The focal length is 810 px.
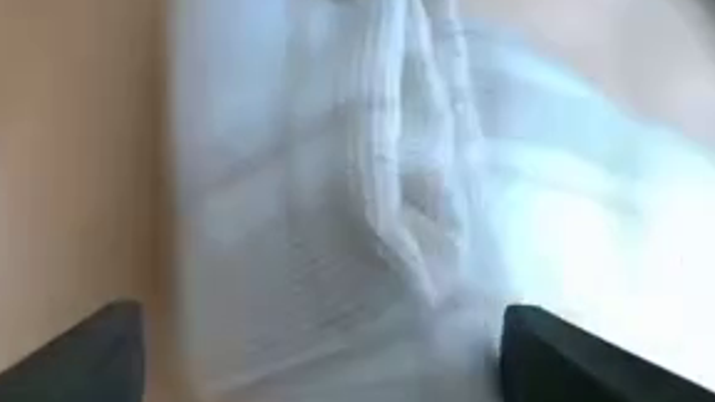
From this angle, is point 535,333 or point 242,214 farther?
point 242,214

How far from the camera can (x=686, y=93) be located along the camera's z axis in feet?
1.465

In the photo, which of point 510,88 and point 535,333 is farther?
point 510,88

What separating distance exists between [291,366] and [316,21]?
5.3cm

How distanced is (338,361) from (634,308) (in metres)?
0.229

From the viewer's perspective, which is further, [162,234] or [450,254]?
[162,234]

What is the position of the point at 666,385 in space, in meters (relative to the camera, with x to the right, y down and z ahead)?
(0.030, 0.018, 0.085)

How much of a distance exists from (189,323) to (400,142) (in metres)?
0.048

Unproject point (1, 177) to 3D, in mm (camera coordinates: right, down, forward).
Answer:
(-64, -4, 138)

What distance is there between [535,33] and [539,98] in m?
0.033

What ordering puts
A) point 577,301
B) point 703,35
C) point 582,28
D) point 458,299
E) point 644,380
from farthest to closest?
point 703,35
point 582,28
point 577,301
point 458,299
point 644,380

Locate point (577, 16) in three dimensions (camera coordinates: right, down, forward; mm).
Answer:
(94, -81, 366)

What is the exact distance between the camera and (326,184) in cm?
11.8

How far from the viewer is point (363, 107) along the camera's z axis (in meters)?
0.117

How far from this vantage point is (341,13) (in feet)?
0.400

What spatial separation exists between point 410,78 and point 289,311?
0.039 meters

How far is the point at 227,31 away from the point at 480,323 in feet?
0.195

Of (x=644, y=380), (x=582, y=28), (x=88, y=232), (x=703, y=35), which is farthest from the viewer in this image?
(x=703, y=35)

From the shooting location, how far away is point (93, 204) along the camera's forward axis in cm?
15.1

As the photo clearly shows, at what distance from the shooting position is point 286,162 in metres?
0.122

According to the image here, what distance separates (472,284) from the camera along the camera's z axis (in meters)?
0.119

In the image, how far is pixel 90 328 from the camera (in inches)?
3.52

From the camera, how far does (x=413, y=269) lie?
112mm
